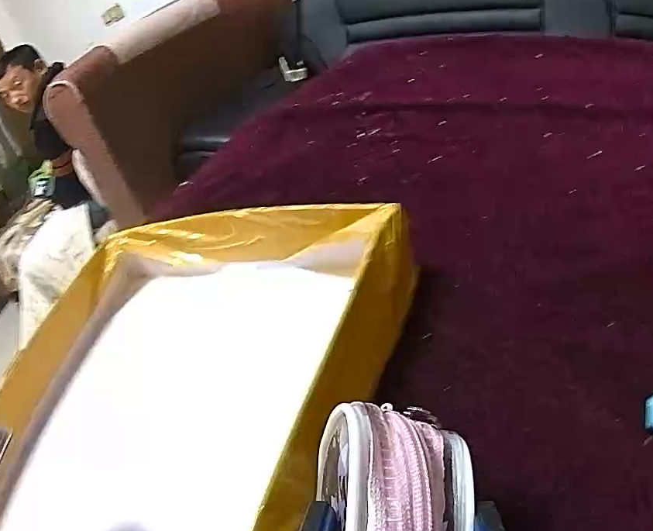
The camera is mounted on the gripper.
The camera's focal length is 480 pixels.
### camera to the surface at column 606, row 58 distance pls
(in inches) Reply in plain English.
Estimated at 16.9 inches.

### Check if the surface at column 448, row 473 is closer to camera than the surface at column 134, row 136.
yes

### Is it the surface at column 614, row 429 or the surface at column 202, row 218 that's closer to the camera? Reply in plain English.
That's the surface at column 614, row 429.

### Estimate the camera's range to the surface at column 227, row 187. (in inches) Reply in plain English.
I'd estimate 16.2 inches.

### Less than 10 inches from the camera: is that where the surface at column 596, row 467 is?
yes

